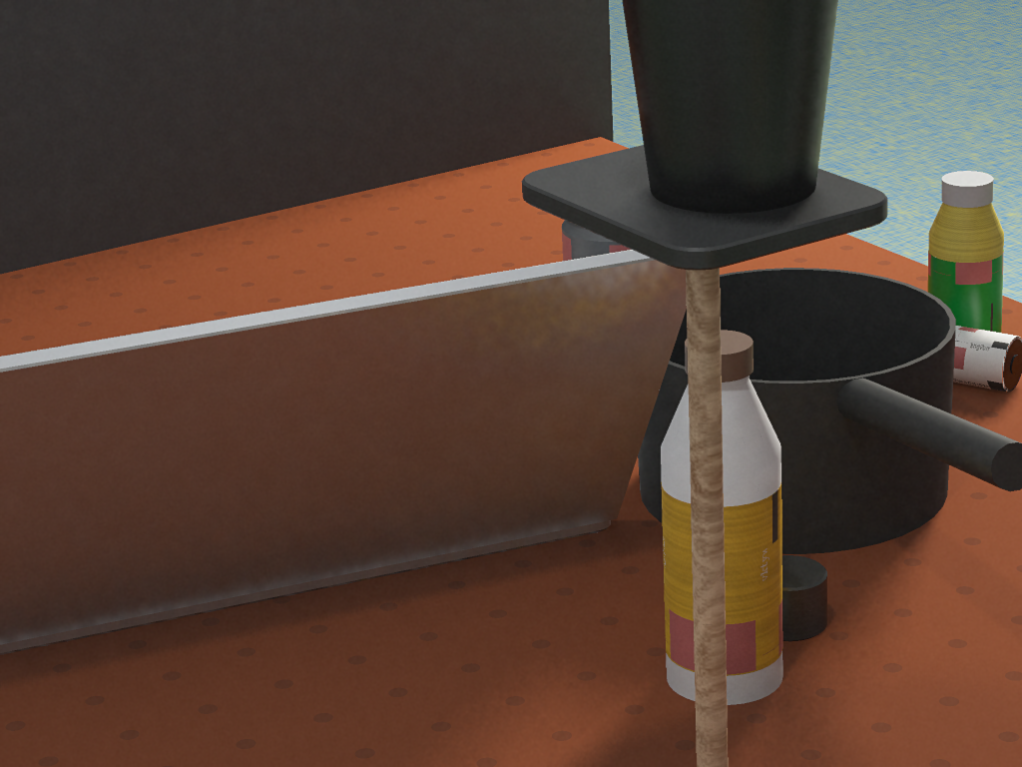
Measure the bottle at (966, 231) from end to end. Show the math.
Real size ≈ 9.2 cm
Edge pixels: (966, 171), (966, 327)
Apparent size = 327 − 171 = 156 px
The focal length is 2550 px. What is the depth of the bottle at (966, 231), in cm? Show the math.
Depth = focal length × real size / apparent size = 2550 × 9.2 / 156 = 150.4 cm
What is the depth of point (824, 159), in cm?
395.3
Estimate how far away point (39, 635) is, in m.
1.238
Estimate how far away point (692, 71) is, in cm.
86.9
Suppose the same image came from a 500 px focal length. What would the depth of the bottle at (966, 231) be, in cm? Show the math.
Depth = focal length × real size / apparent size = 500 × 9.2 / 156 = 29.5 cm
